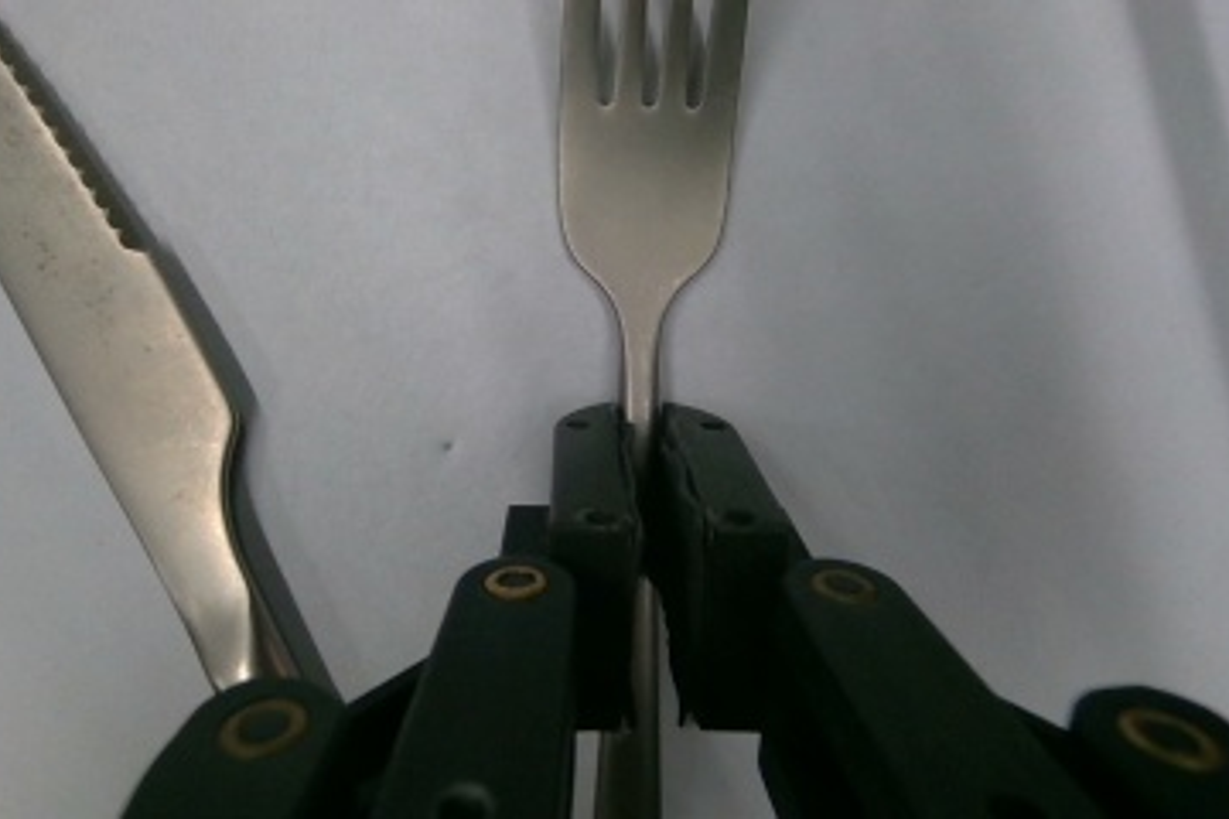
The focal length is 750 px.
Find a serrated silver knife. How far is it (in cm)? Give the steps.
Position in the image: (93, 284)
Opposite edges: (49, 367), (176, 300)
Size in the image = √((176 - 49)² + (367 - 300)²) = 144 px
Real size ≈ 2.0 cm
Depth = focal length × real size / size in the image = 750 × 2.0 / 144 = 10.4 cm
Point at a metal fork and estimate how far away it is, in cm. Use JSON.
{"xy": [646, 138], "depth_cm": 8.2}
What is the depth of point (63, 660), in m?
0.108
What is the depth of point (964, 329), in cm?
10.4
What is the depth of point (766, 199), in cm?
10.1
